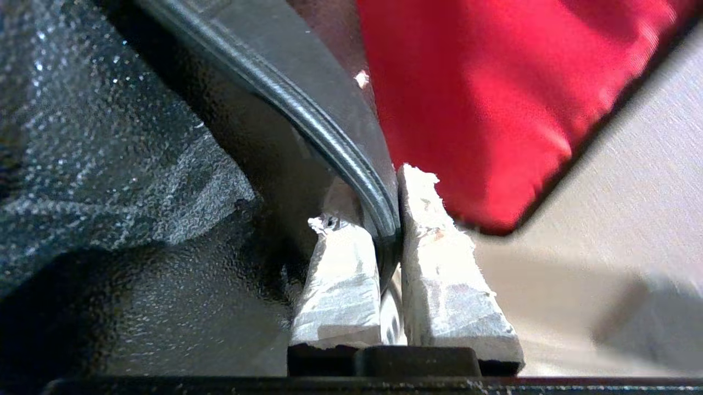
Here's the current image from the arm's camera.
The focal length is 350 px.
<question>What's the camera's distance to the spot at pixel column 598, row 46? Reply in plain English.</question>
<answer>Close to 16.7 cm.</answer>
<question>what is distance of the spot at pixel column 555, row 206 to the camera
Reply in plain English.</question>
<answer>About 26.0 cm.</answer>
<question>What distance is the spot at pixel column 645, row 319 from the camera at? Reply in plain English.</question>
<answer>It's 32.3 cm away.</answer>
